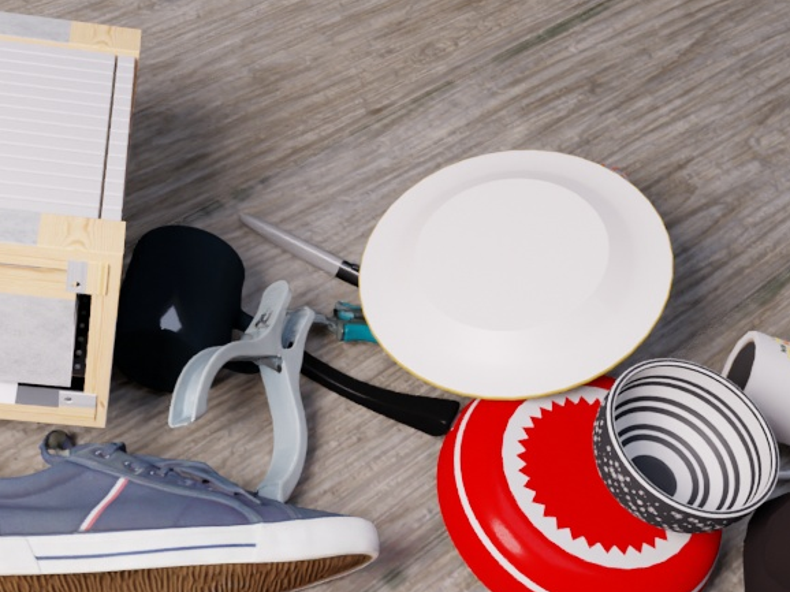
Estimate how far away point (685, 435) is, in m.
0.808
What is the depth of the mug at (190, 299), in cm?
91.0
